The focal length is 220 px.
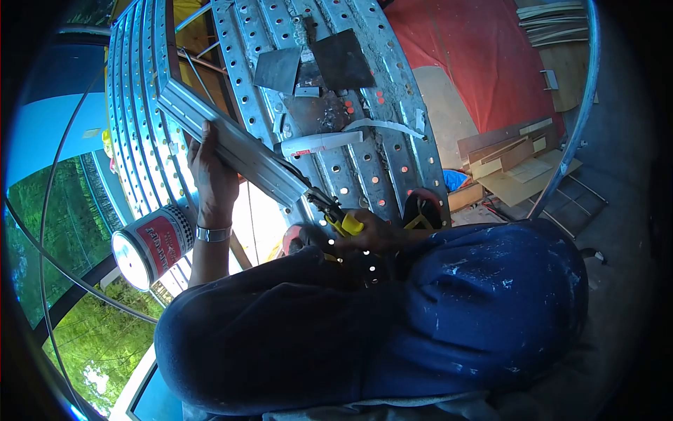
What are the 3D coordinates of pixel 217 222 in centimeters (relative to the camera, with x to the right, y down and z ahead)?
(-15.8, 1.8, 25.3)

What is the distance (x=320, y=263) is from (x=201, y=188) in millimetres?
233

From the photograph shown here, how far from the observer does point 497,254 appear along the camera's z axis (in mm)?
119

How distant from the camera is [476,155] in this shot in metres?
2.788

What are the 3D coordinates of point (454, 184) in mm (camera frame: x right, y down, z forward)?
(1834, -378, 3012)

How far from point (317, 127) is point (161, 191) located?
1.631 ft

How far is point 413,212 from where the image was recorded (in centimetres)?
44.4

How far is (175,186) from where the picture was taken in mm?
480

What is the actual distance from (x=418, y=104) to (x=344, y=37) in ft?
0.707

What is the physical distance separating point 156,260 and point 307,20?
0.643 m

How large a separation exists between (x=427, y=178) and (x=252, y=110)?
16.46 inches

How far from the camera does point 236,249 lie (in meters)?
0.546

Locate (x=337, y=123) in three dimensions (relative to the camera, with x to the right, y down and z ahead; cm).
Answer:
(-0.1, -17.2, 41.4)

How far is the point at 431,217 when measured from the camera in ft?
1.459

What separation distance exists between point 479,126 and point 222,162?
11.849 feet

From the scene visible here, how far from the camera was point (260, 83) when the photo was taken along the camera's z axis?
1.287 ft

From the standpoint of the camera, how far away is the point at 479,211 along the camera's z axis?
120.19 inches

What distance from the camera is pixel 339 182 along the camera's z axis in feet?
1.492
